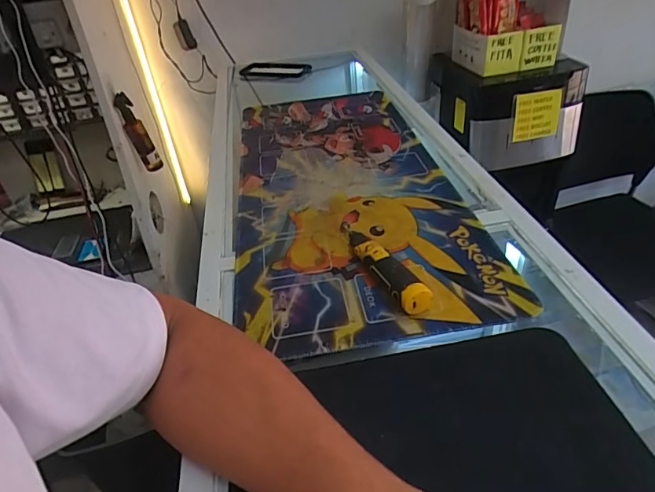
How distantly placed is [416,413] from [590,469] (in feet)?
0.401

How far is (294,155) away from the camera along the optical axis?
2.422ft

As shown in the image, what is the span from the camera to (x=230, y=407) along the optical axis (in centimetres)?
30.1

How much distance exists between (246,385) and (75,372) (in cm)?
10.2

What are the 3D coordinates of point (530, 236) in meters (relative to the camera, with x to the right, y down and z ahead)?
(0.233, -0.011, 0.529)

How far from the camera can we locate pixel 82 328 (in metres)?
0.271

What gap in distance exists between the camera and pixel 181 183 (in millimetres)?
1290

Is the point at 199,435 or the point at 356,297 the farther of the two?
the point at 356,297

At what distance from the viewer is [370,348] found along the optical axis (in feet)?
1.377

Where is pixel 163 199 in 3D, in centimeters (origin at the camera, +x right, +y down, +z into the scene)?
(-39.3, -11.2, 110.3)

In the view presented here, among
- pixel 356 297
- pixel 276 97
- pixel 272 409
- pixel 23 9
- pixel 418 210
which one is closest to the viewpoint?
pixel 272 409

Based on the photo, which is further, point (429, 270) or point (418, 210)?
point (418, 210)

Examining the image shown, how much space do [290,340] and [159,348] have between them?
0.139 m

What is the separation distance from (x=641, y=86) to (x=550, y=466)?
60.89 inches

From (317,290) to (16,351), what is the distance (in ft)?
0.959

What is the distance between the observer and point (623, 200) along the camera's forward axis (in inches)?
64.33

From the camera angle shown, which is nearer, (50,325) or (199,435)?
(50,325)

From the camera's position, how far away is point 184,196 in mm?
1319

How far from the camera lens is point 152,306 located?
33.1cm

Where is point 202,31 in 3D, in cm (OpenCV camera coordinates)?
(-27.6, -47.4, 101.5)

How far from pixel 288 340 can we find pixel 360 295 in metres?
0.091

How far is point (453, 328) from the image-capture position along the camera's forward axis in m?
0.429

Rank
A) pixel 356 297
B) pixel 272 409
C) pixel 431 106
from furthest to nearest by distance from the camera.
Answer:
pixel 431 106 → pixel 356 297 → pixel 272 409
